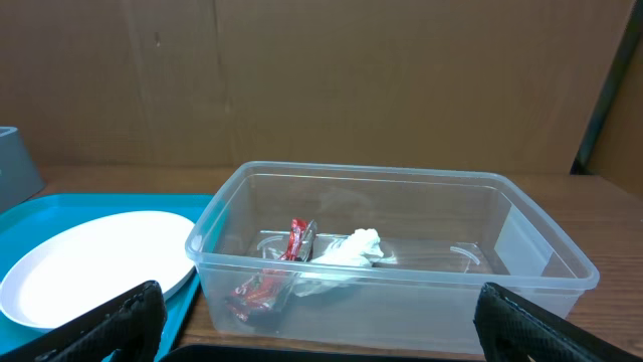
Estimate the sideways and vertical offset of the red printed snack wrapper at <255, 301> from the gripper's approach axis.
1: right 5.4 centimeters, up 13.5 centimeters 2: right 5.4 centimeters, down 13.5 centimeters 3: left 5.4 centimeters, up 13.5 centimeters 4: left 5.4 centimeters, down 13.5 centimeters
4

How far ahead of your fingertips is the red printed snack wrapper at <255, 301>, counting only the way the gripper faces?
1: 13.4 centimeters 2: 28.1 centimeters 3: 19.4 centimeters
1

